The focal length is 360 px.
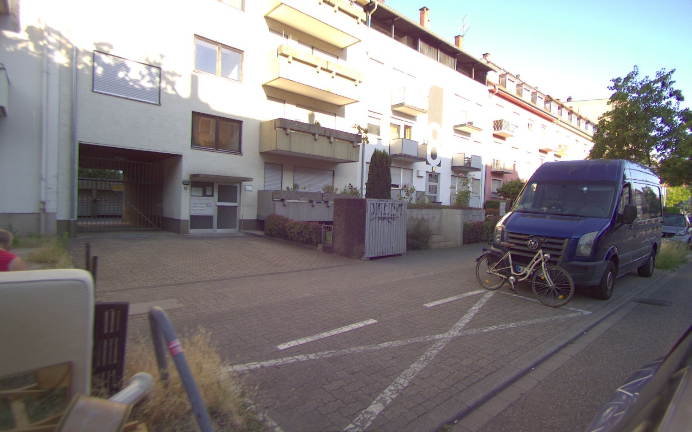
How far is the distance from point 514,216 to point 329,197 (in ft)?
31.0

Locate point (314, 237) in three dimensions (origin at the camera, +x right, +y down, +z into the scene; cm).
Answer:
(-83, 74, 1092)

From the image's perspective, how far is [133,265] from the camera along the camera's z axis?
7.42 m

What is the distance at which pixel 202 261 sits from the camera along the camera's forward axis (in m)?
8.14

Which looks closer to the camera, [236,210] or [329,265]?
[329,265]

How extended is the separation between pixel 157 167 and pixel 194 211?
12.7 feet

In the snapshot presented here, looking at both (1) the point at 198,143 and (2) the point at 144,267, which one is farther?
(1) the point at 198,143

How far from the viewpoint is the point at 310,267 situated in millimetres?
7891

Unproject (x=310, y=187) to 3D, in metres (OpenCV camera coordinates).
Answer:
(-1.49, -1.12, 17.09)

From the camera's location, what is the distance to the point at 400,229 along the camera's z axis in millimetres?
10124

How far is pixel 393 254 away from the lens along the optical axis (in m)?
10.2

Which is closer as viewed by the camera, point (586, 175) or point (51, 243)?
point (586, 175)

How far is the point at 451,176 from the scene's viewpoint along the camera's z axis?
24.8 metres

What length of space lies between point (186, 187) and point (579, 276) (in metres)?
12.2

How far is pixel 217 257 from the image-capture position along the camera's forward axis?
8659mm

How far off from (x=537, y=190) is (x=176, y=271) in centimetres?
800

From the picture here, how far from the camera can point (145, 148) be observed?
1226 centimetres

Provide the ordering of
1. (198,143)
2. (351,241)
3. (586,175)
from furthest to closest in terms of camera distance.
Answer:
(198,143)
(351,241)
(586,175)

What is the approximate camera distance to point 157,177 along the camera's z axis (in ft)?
51.6

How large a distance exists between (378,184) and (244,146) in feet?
18.8

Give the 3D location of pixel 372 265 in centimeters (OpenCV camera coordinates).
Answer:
(73, 121, 831)

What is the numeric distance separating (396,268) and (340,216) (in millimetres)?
2536

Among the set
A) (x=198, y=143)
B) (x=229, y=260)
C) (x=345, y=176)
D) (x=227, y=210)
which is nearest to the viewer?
(x=229, y=260)
